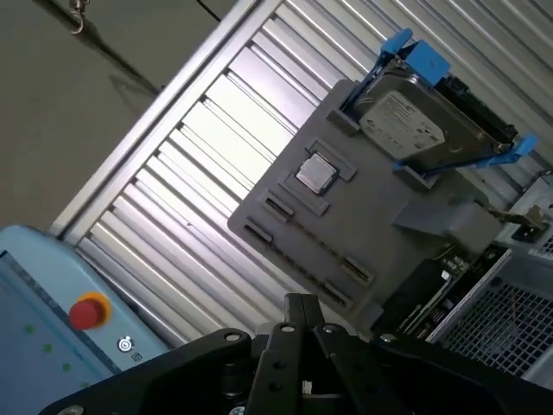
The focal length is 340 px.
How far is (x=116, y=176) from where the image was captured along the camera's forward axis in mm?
376

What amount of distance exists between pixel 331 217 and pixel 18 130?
4.038 ft

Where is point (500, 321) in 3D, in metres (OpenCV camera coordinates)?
(0.186, 0.091, 0.281)

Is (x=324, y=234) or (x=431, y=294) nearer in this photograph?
(x=431, y=294)

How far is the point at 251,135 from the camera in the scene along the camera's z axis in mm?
377

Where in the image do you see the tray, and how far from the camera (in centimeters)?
(363, 216), 37.4 centimeters

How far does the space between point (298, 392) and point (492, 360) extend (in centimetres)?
25.6

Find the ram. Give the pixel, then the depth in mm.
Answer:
(430, 293), 307 mm

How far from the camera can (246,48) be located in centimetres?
37.2

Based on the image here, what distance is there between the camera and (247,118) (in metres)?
0.375

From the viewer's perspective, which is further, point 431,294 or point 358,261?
point 358,261

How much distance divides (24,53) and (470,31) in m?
1.321

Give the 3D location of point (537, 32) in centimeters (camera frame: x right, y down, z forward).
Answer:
(28.7, -19.8, 37.4)

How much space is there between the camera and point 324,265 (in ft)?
1.231

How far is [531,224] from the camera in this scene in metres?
0.265

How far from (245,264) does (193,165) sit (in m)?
0.124

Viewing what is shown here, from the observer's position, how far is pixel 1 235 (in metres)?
0.343

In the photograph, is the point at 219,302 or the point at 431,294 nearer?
the point at 431,294

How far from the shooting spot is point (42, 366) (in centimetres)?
35.6
